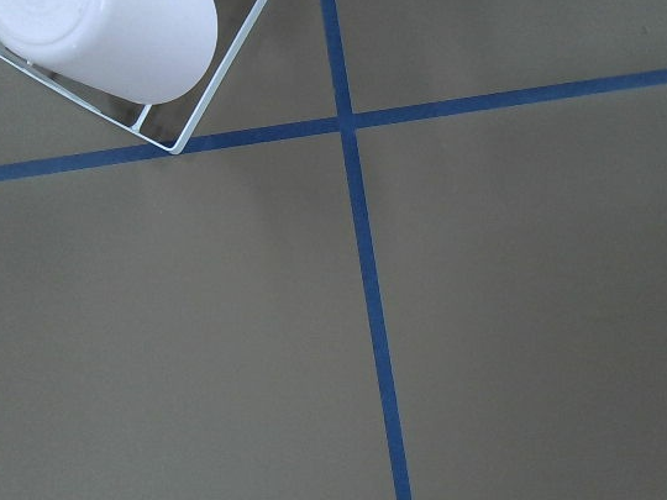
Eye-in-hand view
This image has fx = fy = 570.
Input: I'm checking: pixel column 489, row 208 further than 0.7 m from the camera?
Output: No.
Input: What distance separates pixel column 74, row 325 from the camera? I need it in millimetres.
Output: About 372 mm.
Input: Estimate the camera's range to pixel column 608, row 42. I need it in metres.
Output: About 0.377 m.
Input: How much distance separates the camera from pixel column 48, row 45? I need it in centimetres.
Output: About 21.5 cm.
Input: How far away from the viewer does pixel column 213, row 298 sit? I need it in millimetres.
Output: About 374 mm.
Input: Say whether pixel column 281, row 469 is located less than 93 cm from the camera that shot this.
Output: Yes.
